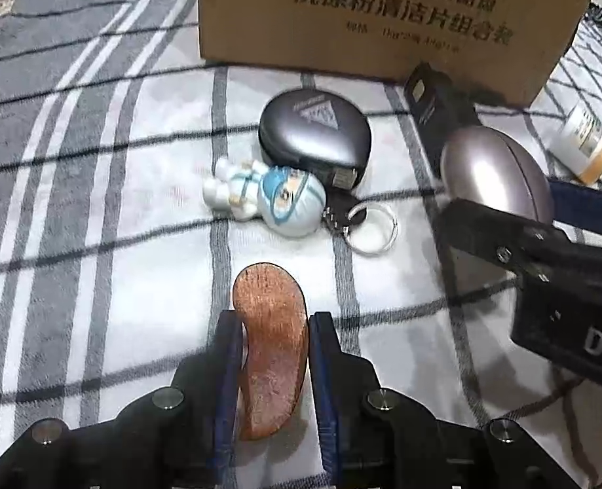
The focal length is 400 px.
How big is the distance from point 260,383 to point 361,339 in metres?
0.06

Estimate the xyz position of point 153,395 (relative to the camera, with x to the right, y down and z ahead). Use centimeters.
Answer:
(-3.1, 3.2, 7.7)

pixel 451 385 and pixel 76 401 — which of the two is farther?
pixel 451 385

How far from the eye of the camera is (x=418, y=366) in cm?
15.2

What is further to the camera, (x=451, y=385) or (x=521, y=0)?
(x=521, y=0)

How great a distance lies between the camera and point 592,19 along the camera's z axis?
0.43m

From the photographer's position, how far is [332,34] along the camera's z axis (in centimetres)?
20.3

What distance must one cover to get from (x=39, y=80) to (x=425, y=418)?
0.893ft

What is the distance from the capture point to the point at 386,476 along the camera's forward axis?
0.06 metres

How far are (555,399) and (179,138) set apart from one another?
0.22 metres

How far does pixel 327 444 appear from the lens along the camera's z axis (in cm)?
7.5

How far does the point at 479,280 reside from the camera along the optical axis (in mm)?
176

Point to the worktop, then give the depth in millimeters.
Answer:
(96,197), 169 millimeters

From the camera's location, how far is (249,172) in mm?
168

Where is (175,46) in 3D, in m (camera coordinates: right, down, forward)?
(-0.081, -0.130, 0.231)

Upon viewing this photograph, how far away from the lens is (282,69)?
229 millimetres

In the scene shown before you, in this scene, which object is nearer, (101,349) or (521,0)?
(101,349)

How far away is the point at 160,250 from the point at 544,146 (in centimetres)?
24.7
